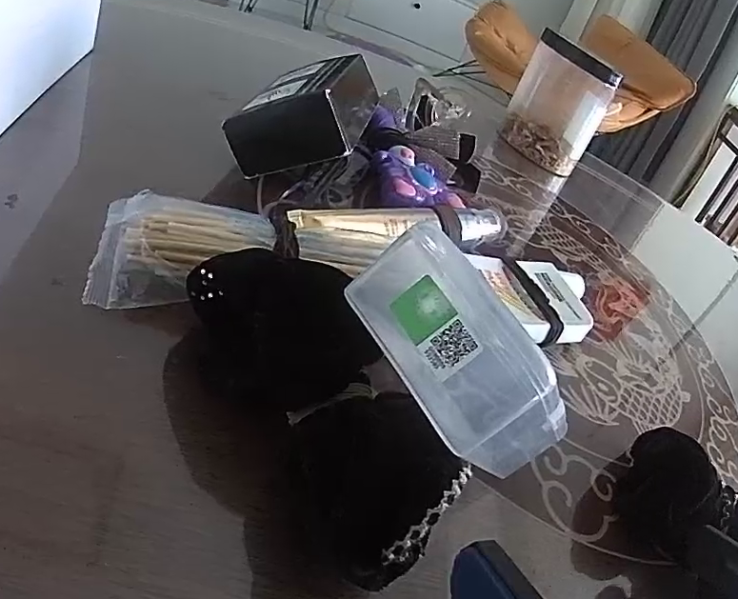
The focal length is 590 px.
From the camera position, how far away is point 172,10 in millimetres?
494

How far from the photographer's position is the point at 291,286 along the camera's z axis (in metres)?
0.182

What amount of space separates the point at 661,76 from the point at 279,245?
2.337m

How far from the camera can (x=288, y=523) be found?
0.162m

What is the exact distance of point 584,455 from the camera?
246 millimetres

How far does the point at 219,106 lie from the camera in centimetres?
35.0

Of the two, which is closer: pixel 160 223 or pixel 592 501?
pixel 160 223

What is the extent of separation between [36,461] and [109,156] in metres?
0.174

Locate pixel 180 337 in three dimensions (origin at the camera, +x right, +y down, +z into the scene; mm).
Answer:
(-65, 13, 196)

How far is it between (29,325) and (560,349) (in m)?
0.249

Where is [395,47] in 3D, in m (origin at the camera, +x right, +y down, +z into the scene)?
(0.196, -1.244, 2.753)

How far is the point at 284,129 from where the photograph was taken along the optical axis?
0.276 m

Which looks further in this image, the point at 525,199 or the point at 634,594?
the point at 525,199

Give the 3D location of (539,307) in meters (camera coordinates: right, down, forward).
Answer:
(0.085, 0.002, 0.283)

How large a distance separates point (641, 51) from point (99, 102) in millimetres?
2413

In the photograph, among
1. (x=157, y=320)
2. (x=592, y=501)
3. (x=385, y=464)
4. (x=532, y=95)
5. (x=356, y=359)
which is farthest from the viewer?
(x=532, y=95)

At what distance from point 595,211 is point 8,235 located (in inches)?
18.40

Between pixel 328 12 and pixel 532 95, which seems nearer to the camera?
pixel 532 95

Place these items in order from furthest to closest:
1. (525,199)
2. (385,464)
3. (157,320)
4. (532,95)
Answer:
1. (532,95)
2. (525,199)
3. (157,320)
4. (385,464)

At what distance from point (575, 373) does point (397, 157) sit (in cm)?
15.5

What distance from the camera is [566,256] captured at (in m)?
0.395

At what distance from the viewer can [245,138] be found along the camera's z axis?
11.02 inches

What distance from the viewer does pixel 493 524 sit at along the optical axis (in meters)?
0.196
